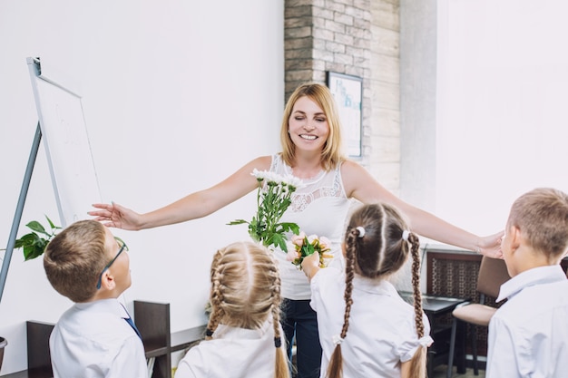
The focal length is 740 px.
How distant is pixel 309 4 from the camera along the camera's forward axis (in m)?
4.97

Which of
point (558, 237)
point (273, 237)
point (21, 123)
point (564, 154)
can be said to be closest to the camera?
point (558, 237)

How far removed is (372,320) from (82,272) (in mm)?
804

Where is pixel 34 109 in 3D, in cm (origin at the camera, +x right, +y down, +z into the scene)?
(-115, -37, 338)

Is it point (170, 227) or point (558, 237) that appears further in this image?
point (170, 227)

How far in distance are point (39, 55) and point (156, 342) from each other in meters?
1.56

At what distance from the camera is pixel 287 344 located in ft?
7.97

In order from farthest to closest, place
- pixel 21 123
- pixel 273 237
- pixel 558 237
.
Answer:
pixel 21 123 → pixel 273 237 → pixel 558 237

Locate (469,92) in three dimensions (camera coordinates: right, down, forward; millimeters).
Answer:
(1476, -765, 5852)

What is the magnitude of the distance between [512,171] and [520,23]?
3.73 ft

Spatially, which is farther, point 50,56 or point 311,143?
point 50,56

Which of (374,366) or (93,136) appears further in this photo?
(93,136)

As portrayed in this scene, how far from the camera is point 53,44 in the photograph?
11.5 ft

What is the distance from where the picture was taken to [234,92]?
4676mm

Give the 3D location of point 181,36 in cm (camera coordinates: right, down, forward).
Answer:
(-60, -89, 428)

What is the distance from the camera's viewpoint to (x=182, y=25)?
4.29m

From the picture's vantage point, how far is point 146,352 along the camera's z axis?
12.1ft

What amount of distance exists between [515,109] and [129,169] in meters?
3.16

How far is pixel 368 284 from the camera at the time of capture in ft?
6.88

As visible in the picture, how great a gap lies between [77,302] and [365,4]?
4.12 meters

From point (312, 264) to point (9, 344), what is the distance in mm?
1723

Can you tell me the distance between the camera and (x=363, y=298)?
82.4 inches

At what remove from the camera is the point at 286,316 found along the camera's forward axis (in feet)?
8.68
